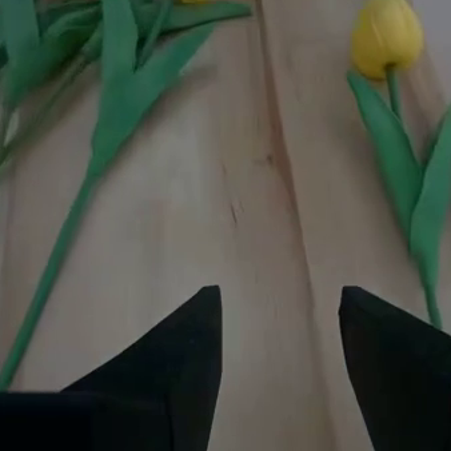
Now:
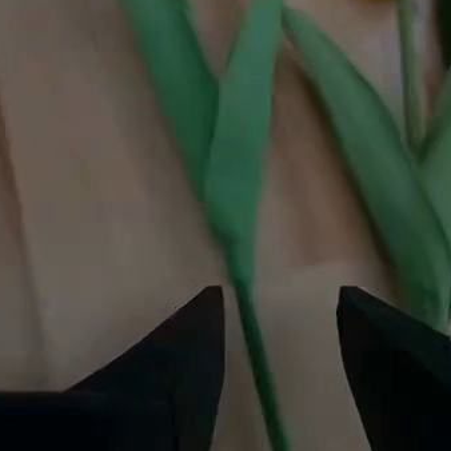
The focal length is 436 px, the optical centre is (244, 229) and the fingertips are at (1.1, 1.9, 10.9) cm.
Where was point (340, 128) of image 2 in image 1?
out of view
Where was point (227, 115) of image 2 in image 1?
[426, 194]
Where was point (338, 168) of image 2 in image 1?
out of view
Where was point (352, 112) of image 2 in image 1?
out of view
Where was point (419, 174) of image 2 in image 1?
out of view
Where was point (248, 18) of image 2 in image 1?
[440, 136]
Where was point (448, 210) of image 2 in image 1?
out of view
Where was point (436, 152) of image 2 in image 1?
out of view
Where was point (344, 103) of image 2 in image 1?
out of view
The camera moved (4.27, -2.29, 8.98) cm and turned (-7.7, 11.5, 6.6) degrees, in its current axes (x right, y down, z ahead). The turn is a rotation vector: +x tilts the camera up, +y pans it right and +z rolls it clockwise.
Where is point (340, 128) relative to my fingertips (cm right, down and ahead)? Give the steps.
In image 1: out of view, so can't triangulate
Estimated depth ≈ 13.0 cm
Right of the camera = (x - centre x) · depth / focal length = (340 - 244) · 13.0 / 436 = 2.9 cm
Down from the camera = (y - centre y) · depth / focal length = (128 - 229) · 13.0 / 436 = -3.0 cm
From the fingertips = (right, down, depth) - fingertips = (2.9, -3.0, 13.0) - (1.1, 1.9, 10.9) = (1.8, -4.9, 2.1) cm
Between the fingers? no
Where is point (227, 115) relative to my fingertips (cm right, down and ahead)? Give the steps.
In image 1: (426, 194)
Lens distortion: small
Corrected for the turn = (426, 194) rotated by (7.7, -11.5, -6.6) degrees = (325, 123)
Shift in x = 325 - 227 = 98 px
Pixels from centre = 325 - 244 = 81 px
Depth = (focal length · move right - pixels from centre · move ahead) / shift = (436 · 4.27 - 81 · 8.98) / 98 = (1861.72 - 727.38) / 98 = 1134.34 / 98 = 11.6 cm
Right of the camera = (x - centre x) · depth / focal length = (227 - 244) · 11.6 / 436 = -0.5 cm
Down from the camera = (y - centre y) · depth / focal length = (115 - 229) · 11.6 / 436 = -3.0 cm
From the fingertips = (right, down, depth) - fingertips = (-0.5, -3.0, 11.6) - (1.1, 1.9, 10.9) = (-1.6, -4.9, 0.7) cm
Between the fingers? no
